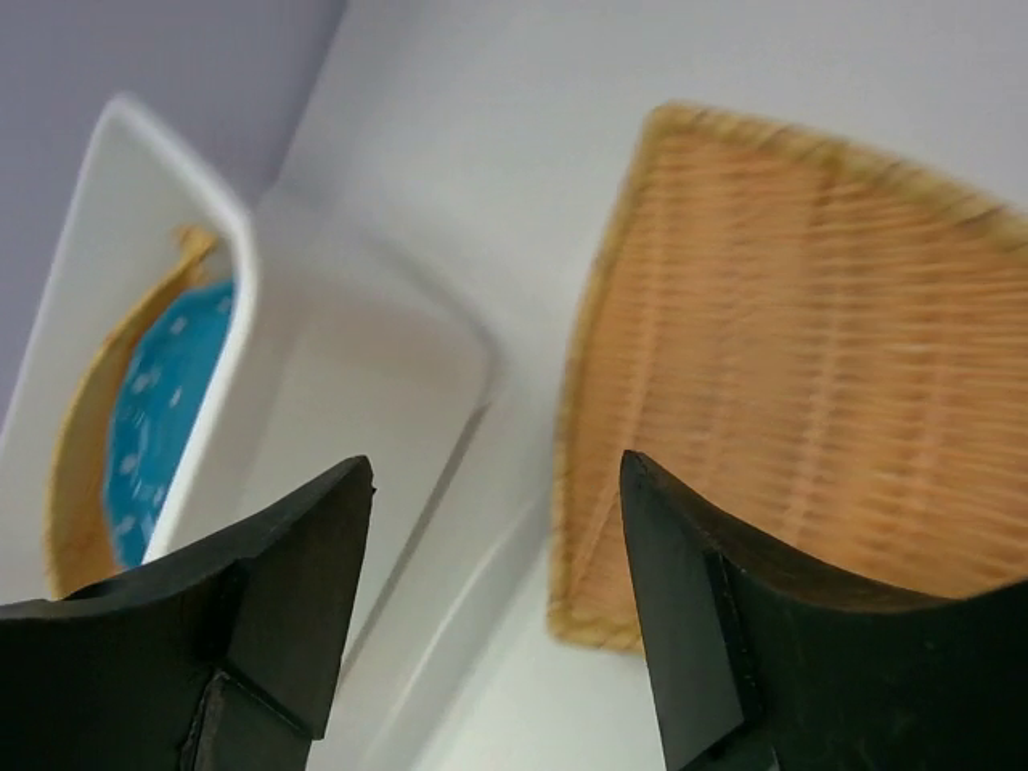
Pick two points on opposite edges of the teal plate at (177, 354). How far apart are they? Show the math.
Real span ≈ 16.1 cm
Edge pixels: (111, 529), (200, 290)
Apparent span = √((200 − 111)² + (529 − 290)²) = 255 px
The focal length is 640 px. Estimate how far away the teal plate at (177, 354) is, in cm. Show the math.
Depth = focal length × real span ÷ apparent span = 640 × 16.1 ÷ 255 = 40.4 cm
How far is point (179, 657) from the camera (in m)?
0.066
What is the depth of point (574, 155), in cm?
35.1
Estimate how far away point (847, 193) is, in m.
0.229
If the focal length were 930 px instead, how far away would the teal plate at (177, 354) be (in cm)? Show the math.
Depth = focal length × real span ÷ apparent span = 930 × 16.1 ÷ 255 = 58.7 cm
